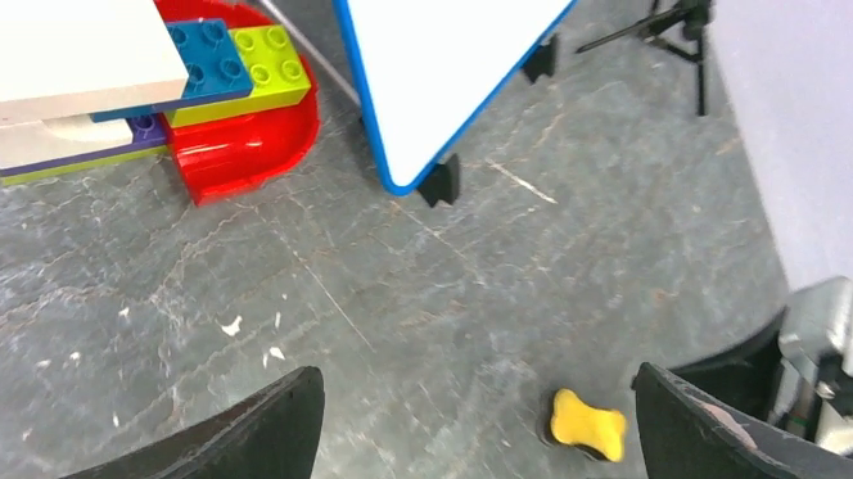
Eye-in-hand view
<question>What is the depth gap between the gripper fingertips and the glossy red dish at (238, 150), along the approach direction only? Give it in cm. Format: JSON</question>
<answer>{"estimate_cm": 15.0}</answer>
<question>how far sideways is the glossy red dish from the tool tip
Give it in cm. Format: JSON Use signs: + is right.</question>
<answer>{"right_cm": -11.6}</answer>
